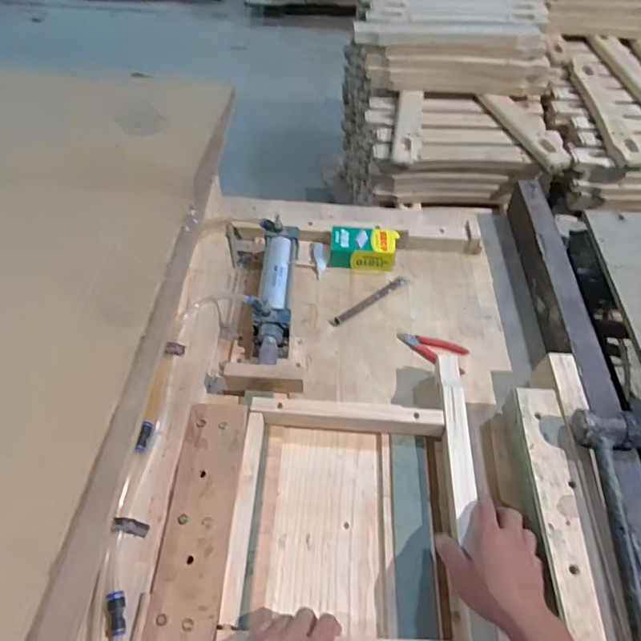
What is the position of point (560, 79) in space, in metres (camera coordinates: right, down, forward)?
(0.686, -0.689, 1.357)

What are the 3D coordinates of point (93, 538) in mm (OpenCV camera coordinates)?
(-230, 220, 481)

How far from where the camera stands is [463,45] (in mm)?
1235

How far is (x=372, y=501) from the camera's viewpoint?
25.36 inches

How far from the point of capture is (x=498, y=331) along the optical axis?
0.83m

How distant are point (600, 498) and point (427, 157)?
94.6cm

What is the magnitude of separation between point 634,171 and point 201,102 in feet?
3.32

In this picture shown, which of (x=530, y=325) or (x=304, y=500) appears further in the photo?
(x=530, y=325)

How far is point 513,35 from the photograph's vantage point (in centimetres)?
120.6

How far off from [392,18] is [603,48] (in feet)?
2.37

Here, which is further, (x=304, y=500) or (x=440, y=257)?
(x=440, y=257)

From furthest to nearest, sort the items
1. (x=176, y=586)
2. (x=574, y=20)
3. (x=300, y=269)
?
(x=574, y=20) > (x=300, y=269) > (x=176, y=586)

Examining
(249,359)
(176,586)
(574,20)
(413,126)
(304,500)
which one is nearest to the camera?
(176,586)

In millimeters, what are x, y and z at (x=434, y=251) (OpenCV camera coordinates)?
(225, -137, 937)

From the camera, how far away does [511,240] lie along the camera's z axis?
958 mm

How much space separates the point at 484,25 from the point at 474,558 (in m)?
1.27

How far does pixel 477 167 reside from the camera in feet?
4.18

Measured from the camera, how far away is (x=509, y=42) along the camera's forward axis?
3.987 feet

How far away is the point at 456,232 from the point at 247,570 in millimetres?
680

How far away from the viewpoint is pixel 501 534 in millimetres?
533

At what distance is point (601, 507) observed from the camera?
0.58m

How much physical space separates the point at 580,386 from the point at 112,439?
0.63 metres

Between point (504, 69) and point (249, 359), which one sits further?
point (504, 69)
